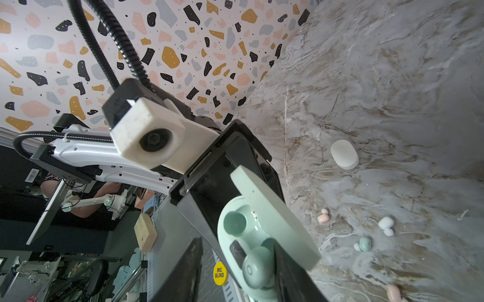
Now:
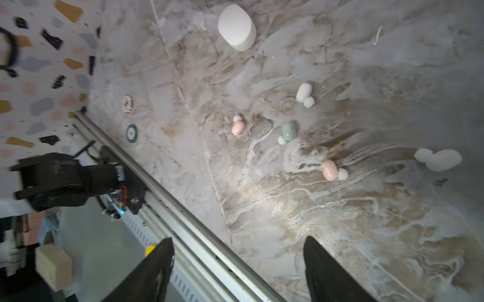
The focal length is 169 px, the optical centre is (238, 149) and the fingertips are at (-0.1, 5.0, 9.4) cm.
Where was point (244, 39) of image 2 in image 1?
[350, 165]
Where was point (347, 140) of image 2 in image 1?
[416, 279]
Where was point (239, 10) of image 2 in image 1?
[350, 145]
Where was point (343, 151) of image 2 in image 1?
[410, 286]
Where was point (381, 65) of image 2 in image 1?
[461, 238]
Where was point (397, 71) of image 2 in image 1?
[476, 251]
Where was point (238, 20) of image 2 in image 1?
[348, 151]
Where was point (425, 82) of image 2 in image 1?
out of view
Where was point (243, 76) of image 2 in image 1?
[338, 184]
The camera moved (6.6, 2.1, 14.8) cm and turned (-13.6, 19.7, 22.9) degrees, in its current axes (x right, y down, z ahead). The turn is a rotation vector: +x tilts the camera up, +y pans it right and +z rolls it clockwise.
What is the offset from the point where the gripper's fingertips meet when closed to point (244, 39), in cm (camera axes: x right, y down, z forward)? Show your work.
In image 1: (350, 165)
Lens distortion: small, but non-square pixels can throw off triangulation
Depth by eye ≈ 22.2 cm
Right of the camera ≈ 0.9 cm
Down from the camera ≈ -13.6 cm
Offset = (right, down, depth) − fingertips = (0.9, -13.6, 22.2) − (-0.1, 5.0, 9.4) = (1.0, -18.6, 12.8) cm
If I closed now, would that point be between the fingertips? no
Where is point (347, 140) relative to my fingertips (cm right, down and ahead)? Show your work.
In image 1: (416, 279)
Lens distortion: small, but non-square pixels can throw off triangulation
Depth by eye ≈ 18.8 cm
Right of the camera = (x − centre x) × depth ÷ focal length = (347 − 238) × 18.8 ÷ 169 = 12.1 cm
Down from the camera = (y − centre y) × depth ÷ focal length = (140 − 149) × 18.8 ÷ 169 = -1.0 cm
Offset = (right, down, depth) − fingertips = (12.1, -1.0, 18.8) − (-0.1, 5.0, 9.4) = (12.2, -6.0, 9.4) cm
If I closed now, would that point be between the fingertips? no
